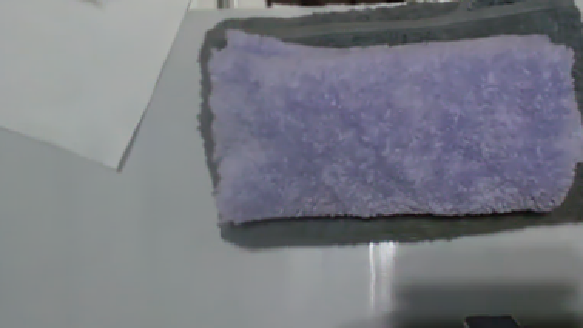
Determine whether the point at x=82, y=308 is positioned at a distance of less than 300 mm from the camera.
No.

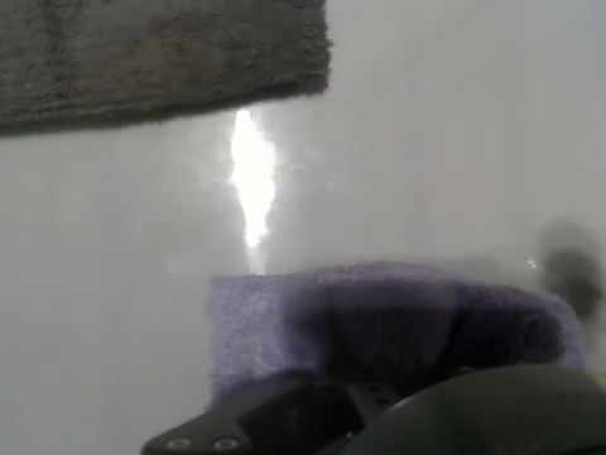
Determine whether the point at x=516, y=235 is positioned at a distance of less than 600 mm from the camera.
Yes.

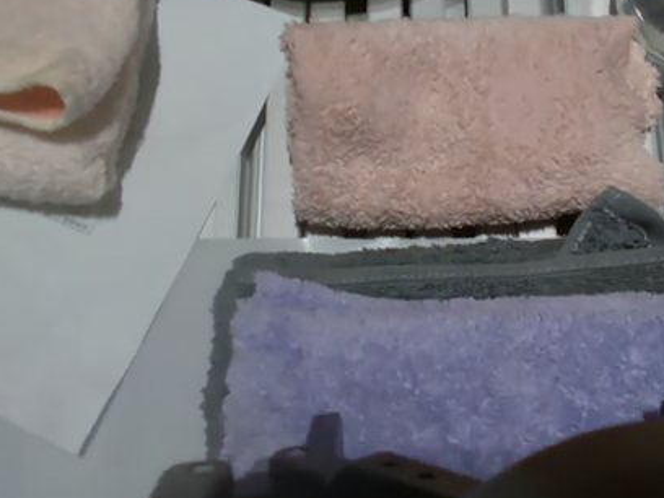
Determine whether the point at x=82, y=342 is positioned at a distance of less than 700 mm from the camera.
Yes.

